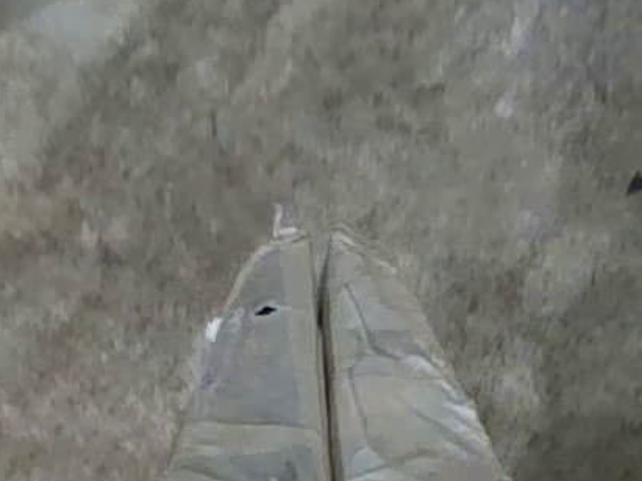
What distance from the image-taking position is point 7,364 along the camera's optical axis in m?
0.586

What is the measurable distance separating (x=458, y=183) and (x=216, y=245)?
0.492 ft

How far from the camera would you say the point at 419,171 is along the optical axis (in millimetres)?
620

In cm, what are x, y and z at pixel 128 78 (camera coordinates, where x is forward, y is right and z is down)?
(61.7, -12.0, -9.8)

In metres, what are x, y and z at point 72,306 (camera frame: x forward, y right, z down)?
(0.594, -0.151, 0.041)

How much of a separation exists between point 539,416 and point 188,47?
0.306 meters

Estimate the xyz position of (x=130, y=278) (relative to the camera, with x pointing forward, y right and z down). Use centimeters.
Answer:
(59.9, -11.6, 2.4)

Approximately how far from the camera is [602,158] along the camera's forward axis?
629 mm

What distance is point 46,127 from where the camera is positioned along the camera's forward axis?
609 millimetres

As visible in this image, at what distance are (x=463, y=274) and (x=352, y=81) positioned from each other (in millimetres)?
134

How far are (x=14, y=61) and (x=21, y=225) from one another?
10.2 centimetres

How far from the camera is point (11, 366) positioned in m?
0.586

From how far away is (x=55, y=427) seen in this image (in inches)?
22.92

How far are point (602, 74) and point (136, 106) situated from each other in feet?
0.924

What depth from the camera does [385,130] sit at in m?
0.623

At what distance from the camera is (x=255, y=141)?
2.022 ft

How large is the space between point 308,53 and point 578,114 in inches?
6.55

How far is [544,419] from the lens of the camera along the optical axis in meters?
0.604
